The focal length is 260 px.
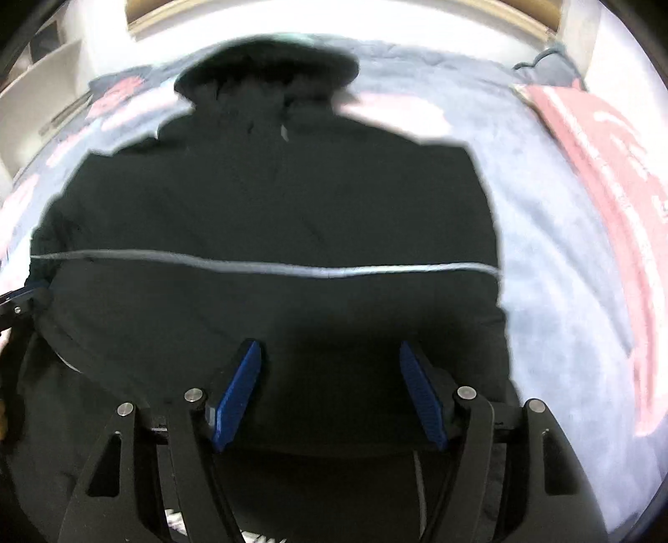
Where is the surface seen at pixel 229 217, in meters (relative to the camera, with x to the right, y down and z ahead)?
(-0.063, -0.036, 0.145)

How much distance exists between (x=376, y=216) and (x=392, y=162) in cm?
4.7

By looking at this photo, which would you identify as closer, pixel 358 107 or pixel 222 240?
pixel 222 240

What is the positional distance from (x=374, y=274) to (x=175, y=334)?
0.114m

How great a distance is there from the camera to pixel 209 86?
279 millimetres

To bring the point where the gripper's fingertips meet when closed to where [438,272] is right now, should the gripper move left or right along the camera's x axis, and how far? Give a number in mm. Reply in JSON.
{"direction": "right", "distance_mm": 54}

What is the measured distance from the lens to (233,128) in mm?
222

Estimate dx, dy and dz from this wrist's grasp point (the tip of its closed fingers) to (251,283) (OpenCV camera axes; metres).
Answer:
(-0.044, -0.033, 0.001)

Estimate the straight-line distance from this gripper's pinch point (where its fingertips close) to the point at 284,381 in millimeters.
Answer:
33

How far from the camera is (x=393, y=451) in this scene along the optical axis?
9.3 centimetres

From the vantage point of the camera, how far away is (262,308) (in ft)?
0.412

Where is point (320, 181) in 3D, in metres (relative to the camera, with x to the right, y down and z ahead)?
(-0.009, -0.060, 0.152)

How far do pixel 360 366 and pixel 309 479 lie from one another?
59 millimetres

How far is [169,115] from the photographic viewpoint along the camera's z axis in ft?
1.058

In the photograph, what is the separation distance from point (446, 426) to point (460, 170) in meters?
0.162

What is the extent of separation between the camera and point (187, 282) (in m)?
0.131

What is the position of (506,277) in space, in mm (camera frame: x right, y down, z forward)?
(133, 0, 168)

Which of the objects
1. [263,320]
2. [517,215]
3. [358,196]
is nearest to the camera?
[263,320]

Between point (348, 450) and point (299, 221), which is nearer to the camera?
point (348, 450)

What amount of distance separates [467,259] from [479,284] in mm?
16

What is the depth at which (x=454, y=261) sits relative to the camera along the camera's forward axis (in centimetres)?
13.0

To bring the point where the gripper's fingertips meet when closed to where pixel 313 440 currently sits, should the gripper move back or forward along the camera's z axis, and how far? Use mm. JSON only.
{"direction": "back", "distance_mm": 32}

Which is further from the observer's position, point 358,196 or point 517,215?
point 517,215

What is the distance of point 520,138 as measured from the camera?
0.296 meters

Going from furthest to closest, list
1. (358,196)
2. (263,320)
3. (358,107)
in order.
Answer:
(358,107), (358,196), (263,320)

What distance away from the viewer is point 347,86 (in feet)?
1.123

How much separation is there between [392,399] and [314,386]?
0.118 feet
